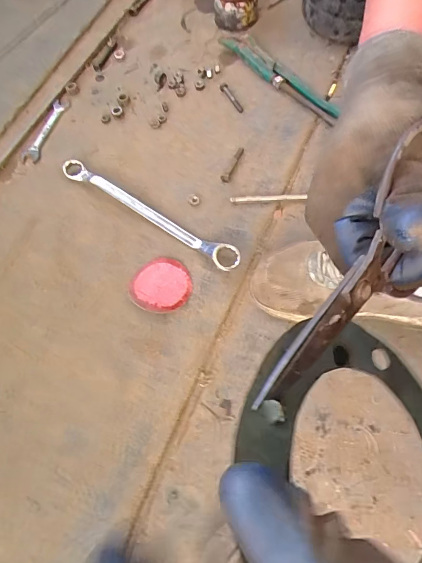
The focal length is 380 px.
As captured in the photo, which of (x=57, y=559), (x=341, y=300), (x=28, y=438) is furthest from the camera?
(x=28, y=438)

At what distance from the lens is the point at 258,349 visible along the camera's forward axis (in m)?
0.567

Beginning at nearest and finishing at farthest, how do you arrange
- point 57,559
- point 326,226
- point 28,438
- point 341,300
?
1. point 341,300
2. point 326,226
3. point 57,559
4. point 28,438

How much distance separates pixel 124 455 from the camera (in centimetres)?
51.4

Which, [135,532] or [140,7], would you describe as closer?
[135,532]

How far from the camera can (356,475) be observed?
49.7cm

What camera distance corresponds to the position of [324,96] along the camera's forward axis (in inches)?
30.62

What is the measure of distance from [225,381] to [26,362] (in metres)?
0.300

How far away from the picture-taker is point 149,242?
2.113 ft

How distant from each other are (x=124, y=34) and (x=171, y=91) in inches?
9.43

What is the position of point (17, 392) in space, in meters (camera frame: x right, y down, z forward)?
(-0.284, 0.163, 0.562)

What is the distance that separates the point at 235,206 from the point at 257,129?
0.187m

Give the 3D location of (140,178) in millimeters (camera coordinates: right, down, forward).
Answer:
(-131, -190, 710)

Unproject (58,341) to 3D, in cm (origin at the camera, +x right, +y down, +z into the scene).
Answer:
(-23.2, 9.1, 58.2)

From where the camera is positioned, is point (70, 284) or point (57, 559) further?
point (70, 284)

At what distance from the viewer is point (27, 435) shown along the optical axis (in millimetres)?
536

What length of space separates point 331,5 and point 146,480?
0.901 meters

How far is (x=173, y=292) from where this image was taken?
60.6cm

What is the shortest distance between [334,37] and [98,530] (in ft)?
3.222

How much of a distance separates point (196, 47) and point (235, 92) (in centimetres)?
16.7

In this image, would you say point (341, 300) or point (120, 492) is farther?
point (120, 492)

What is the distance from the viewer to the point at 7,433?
1.769ft

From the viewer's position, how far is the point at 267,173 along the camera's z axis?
0.697 metres
